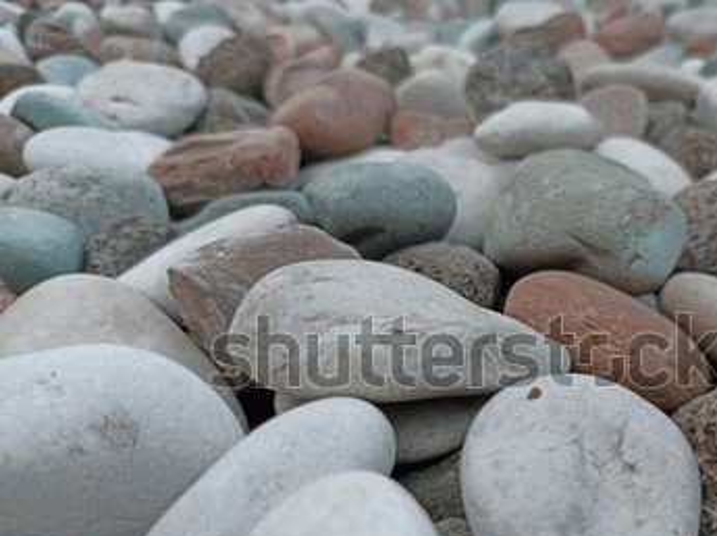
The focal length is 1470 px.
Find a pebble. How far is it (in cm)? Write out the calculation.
Position in the image: (395, 327)
Edges: (233, 323), (566, 356)
Apparent size = sqrt((566 - 233)^2 + (356 - 323)^2) = 335 px
Actual size ≈ 7.1 cm
Distance = focal length * actual size / apparent size = 1470 * 7.1 / 335 = 31.2 cm
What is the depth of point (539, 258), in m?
0.369
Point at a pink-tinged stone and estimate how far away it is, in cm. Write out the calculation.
Position in the image: (612, 335)
Edges: (516, 283), (707, 389)
Apparent size = sqrt((707 - 516)^2 + (389 - 283)^2) = 218 px
Actual size ≈ 4.9 cm
Distance = focal length * actual size / apparent size = 1470 * 4.9 / 218 = 33.0 cm
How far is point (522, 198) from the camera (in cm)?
37.6
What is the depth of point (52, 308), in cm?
33.4
